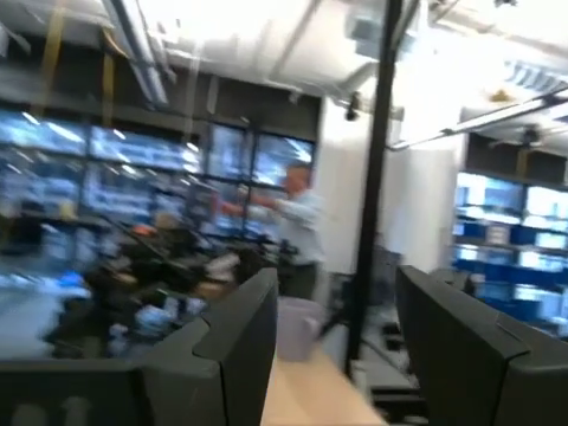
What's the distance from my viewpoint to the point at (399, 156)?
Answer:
about 4.04 metres
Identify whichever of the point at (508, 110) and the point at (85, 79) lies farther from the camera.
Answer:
the point at (85, 79)
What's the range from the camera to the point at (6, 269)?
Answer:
about 4.05 metres
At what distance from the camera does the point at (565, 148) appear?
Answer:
about 4.23 metres
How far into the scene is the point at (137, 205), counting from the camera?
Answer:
about 4.19 metres
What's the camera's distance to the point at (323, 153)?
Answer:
about 4.05 metres
